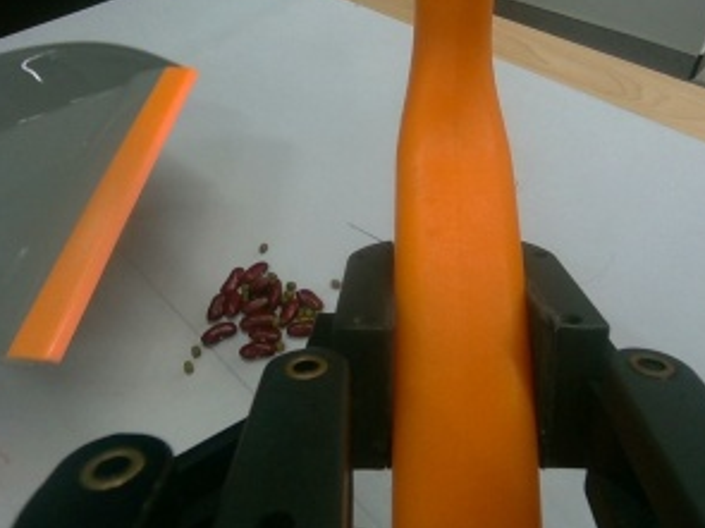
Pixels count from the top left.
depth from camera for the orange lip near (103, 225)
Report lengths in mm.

210 mm

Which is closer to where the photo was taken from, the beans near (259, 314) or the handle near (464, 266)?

The handle

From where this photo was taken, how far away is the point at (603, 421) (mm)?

72 mm

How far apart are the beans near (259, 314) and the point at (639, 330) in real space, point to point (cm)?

17.7 cm

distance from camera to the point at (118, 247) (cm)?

29.7 cm

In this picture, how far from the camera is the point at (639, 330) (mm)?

227 mm

